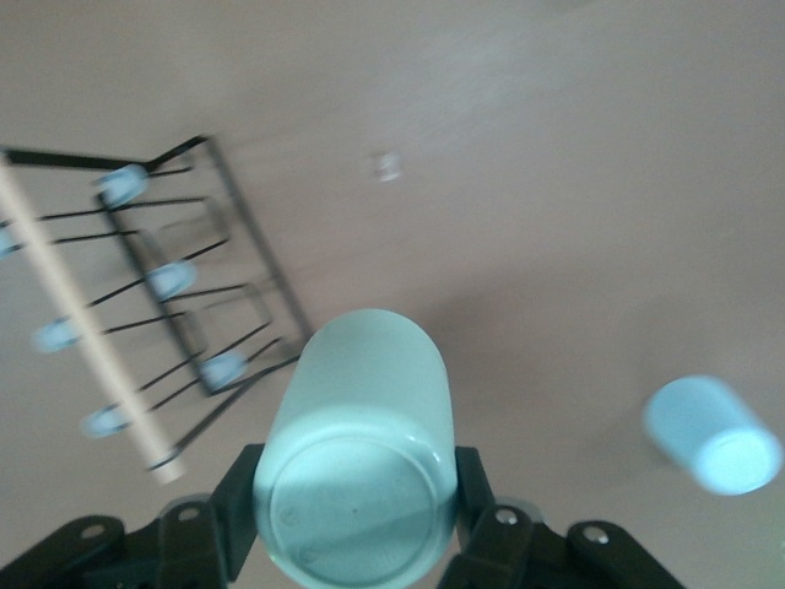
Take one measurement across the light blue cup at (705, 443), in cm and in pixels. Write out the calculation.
Physical size ≈ 7.1 cm
Edges: (680, 466), (747, 406)
Size in the image = √((747 − 680)² + (466 − 406)²) = 90 px
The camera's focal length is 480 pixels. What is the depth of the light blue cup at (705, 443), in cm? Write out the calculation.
Depth = focal length × physical size ÷ size in the image = 480 × 7.1 ÷ 90 = 37.9 cm
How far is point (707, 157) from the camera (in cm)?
38.8
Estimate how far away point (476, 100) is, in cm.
40.0
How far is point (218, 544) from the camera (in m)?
0.105
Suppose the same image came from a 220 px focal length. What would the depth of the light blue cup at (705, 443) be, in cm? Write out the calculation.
Depth = focal length × physical size ÷ size in the image = 220 × 7.1 ÷ 90 = 17.4 cm
